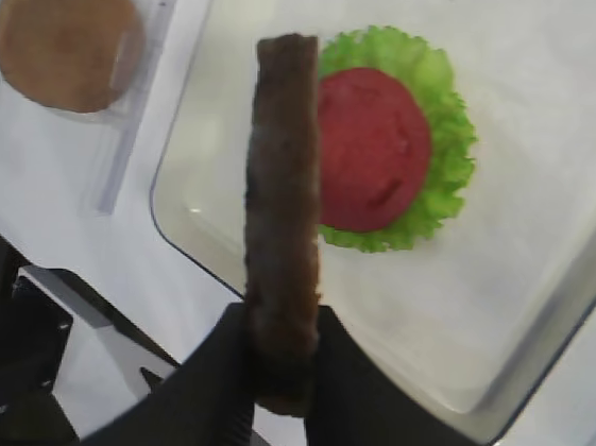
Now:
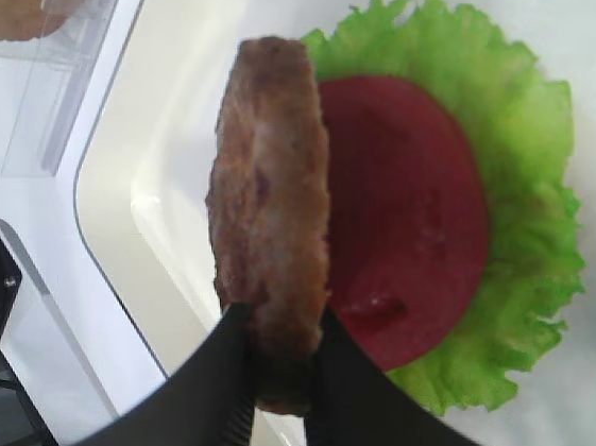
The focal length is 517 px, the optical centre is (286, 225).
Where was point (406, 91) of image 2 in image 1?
[368, 72]
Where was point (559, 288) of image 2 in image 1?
[466, 142]
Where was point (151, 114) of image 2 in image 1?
[197, 140]
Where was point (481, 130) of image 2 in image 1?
[410, 81]
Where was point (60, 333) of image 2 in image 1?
[113, 358]
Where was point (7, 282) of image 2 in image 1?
[61, 326]
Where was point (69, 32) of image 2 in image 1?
[123, 102]
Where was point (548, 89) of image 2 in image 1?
[435, 53]
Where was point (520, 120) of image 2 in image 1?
[426, 71]
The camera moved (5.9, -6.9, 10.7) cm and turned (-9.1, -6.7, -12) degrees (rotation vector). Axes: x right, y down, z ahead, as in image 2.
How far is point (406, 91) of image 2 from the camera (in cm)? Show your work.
Same point in image 1: (368, 72)
Lens distortion: small
Corrected for the turn = (368, 72) rotated by (9.1, 6.7, 12) degrees = (481, 1)
Shift in y = 1 - 91 = -90 px
Pixels from centre = 1 - 225 = -224 px
Depth = (focal length * move down - pixels from centre * move ahead) / shift = (517 * (-6.9) - (-224) * 10.7) / (-90) = (-3567.3 - (-2396.8)) / (-90) = -1170.5 / (-90) = 13.0 cm
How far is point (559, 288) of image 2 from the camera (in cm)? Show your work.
Same point in image 1: (466, 142)
Lens distortion: small
Corrected for the turn = (466, 142) rotated by (9.1, 6.7, 12) degrees = (568, 99)
Shift in y = 99 - 288 = -189 px
Pixels from centre = 99 - 225 = -126 px
Depth = (focal length * move down - pixels from centre * move ahead) / shift = (517 * (-6.9) - (-126) * 10.7) / (-189) = (-3567.3 - (-1348.2)) / (-189) = -2219.1 / (-189) = 11.7 cm
